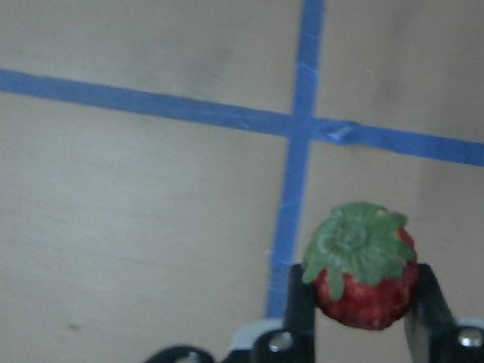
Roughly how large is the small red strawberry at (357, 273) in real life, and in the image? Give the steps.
Actual span ≈ 3.4 cm
Opposite edges: (347, 325), (373, 204)
Span in pixels = √((373 - 347)² + (325 - 204)²) = 124 px
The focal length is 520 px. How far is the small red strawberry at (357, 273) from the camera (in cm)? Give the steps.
Distance from the camera = focal length · actual span / span in pixels = 520 · 3.4 / 124 = 14.3 cm
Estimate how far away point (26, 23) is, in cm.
22.7
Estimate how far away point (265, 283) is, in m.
0.23
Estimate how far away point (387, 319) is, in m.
0.13
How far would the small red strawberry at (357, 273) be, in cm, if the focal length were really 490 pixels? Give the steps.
Distance from the camera = focal length · actual span / span in pixels = 490 · 3.4 / 124 = 13.4 cm
